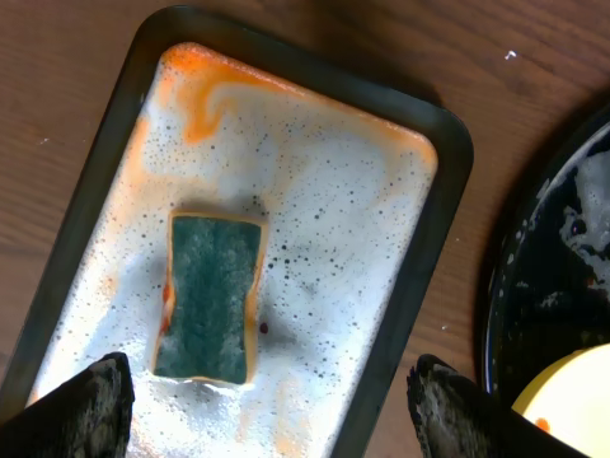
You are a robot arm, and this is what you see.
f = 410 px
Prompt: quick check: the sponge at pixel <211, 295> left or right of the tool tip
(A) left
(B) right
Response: (A) left

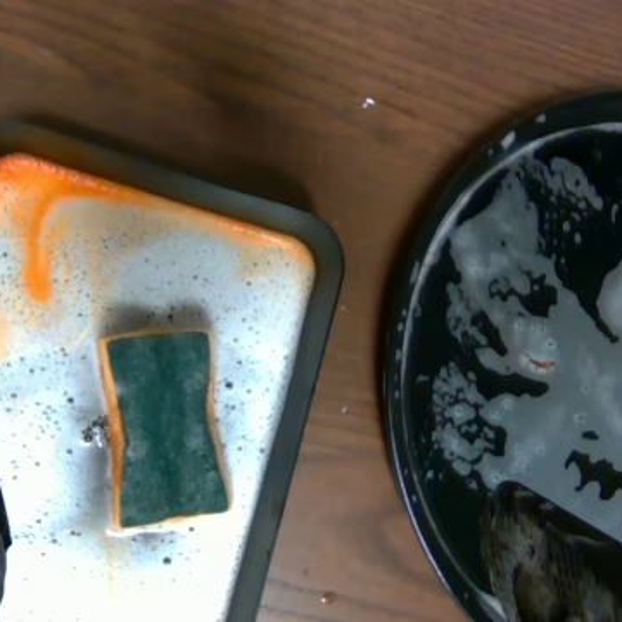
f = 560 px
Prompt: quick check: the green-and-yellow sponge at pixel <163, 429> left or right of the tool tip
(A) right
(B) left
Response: (B) left

